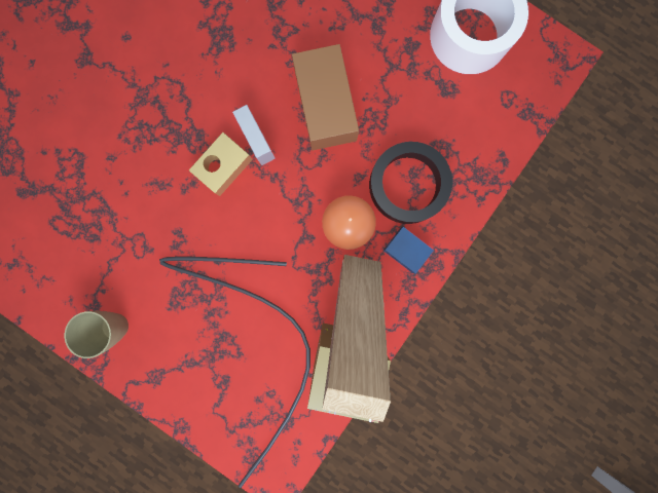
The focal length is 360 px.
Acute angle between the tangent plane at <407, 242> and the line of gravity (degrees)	90
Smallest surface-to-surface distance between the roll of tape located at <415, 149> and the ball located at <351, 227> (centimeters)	1.3
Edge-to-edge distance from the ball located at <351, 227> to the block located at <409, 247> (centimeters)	2.6
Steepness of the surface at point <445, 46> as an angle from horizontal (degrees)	90
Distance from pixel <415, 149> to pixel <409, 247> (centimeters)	12.7
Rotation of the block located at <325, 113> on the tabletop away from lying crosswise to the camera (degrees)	78
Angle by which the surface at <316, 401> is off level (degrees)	1
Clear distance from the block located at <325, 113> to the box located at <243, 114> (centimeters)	5.1
